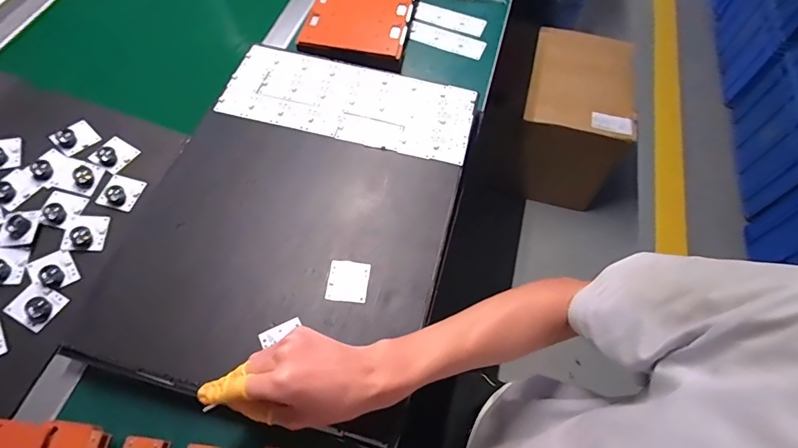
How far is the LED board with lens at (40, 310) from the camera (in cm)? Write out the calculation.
Endpoints: (20, 323), (54, 290)
Real size ≈ 5.6 cm
Size in the image = sqrt((54 - 20)^2 + (323 - 290)^2) = 47 px
Focal length ≈ 440 px
Depth = focal length * real size / size in the image = 440 * 5.6 / 47 = 52.4 cm
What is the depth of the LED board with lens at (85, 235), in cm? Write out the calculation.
Endpoints: (63, 233), (107, 233)
Real size ≈ 5.5 cm
Size in the image = 107 - 63 = 44 px
Depth = focal length * real size / size in the image = 440 * 5.5 / 44 = 55.0 cm
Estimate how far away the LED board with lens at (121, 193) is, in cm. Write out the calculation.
Endpoints: (94, 202), (147, 184)
Real size ≈ 7.4 cm
Size in the image = sqrt((147 - 94)^2 + (202 - 184)^2) = 56 px
Depth = focal length * real size / size in the image = 440 * 7.4 / 56 = 58.1 cm
